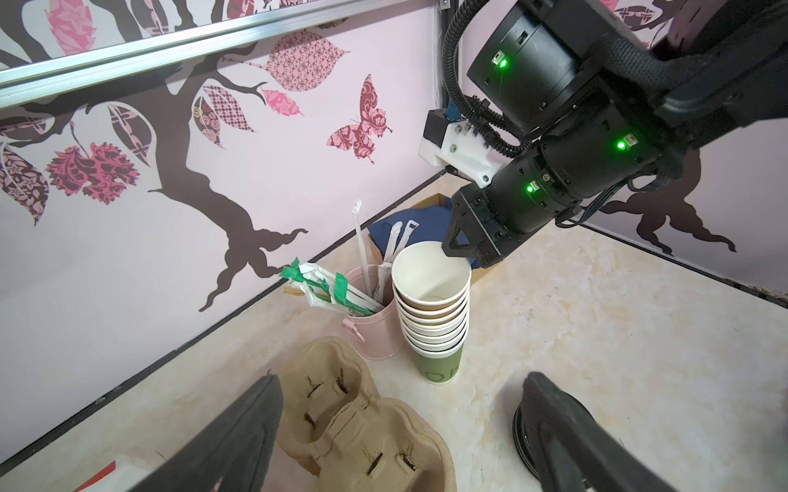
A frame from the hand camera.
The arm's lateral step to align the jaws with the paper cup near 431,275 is 0.04 metres right.
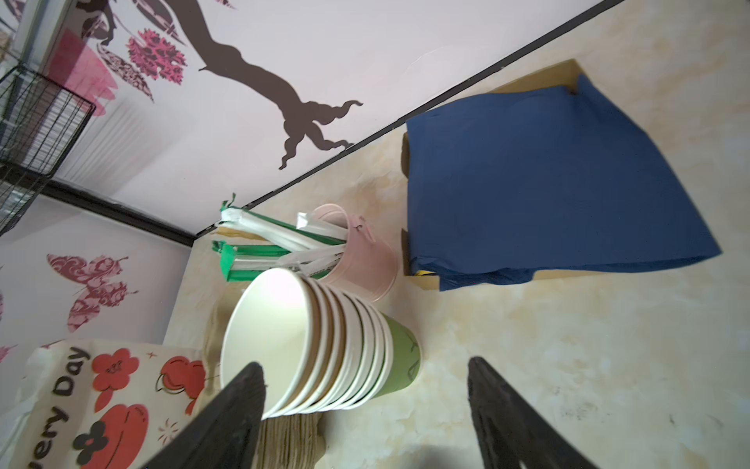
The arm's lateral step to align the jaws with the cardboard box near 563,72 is 0.22 metres right.
